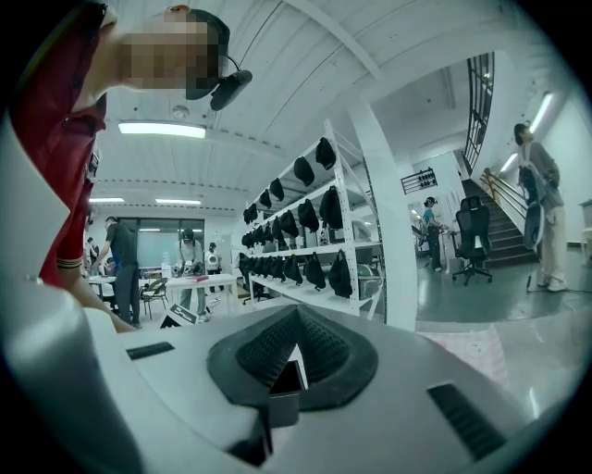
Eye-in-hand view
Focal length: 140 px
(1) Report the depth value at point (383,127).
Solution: roughly 2.318 m
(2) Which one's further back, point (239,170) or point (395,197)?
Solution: point (239,170)
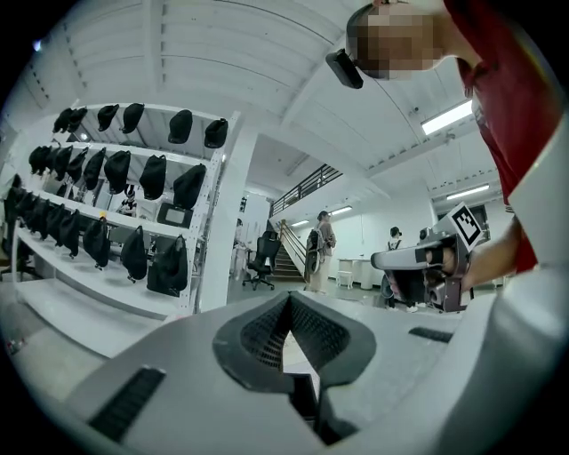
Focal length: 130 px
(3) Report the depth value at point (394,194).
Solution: roughly 2.944 m
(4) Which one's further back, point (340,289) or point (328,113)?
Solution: point (340,289)
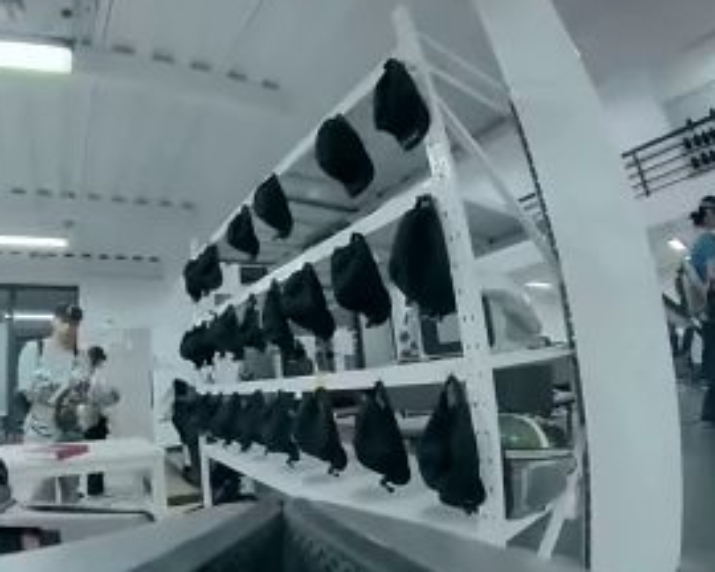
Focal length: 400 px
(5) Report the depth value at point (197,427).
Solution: roughly 2.116 m
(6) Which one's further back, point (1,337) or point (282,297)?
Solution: point (1,337)
